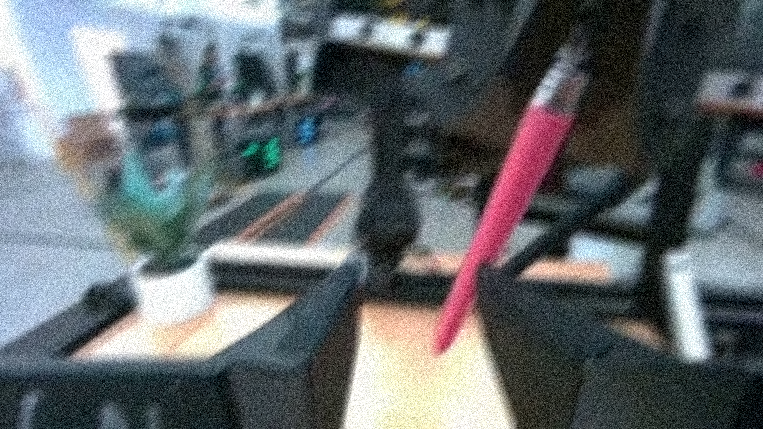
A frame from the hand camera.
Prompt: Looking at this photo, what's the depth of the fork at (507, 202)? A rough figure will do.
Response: Roughly 11 cm.

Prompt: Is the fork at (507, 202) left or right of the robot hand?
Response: Right, I think.

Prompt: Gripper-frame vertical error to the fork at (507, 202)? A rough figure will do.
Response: It's 2 cm up.

